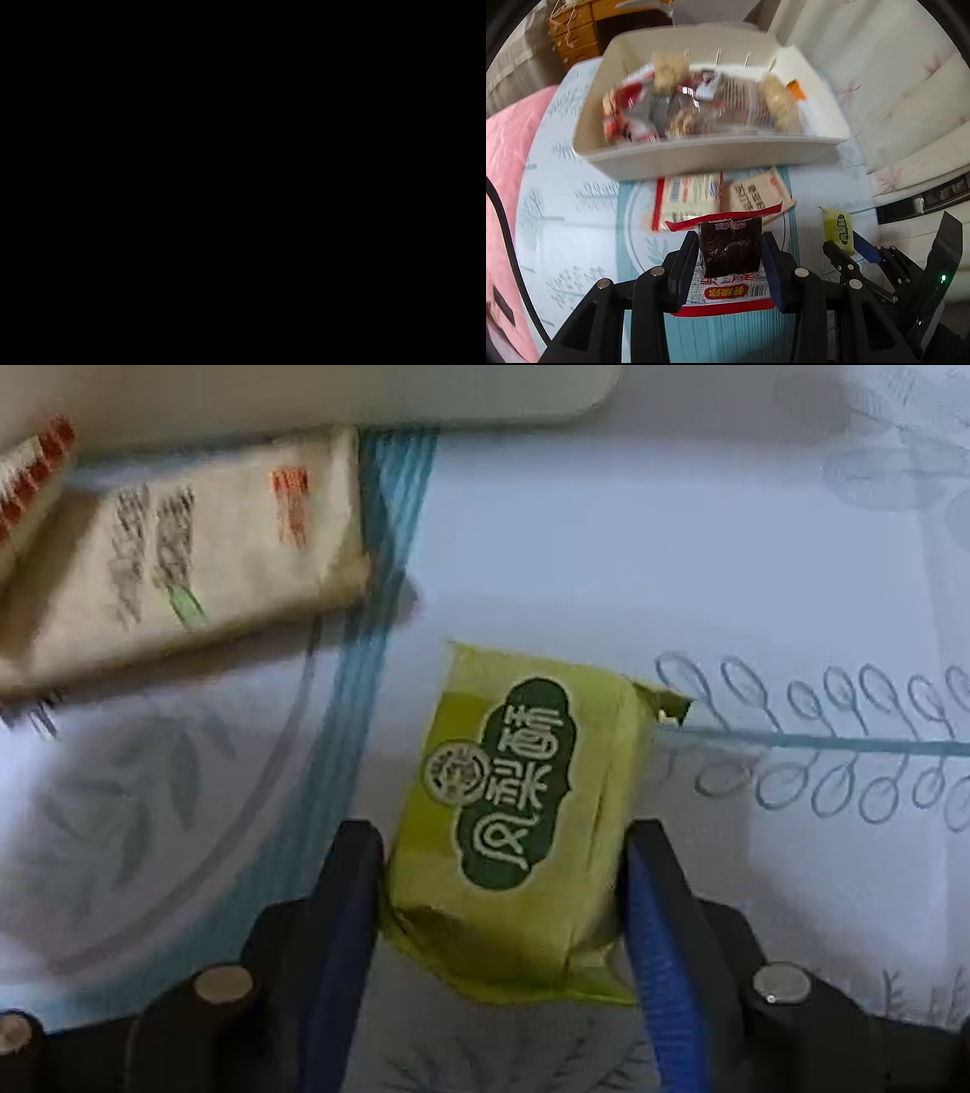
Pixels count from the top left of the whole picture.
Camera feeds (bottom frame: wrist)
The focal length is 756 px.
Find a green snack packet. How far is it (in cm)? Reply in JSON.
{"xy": [526, 795], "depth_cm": 11.8}
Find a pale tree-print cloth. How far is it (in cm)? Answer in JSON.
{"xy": [866, 533], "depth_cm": 18.6}
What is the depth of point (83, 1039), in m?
0.068
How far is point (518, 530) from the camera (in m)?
0.193
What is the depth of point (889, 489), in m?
0.193
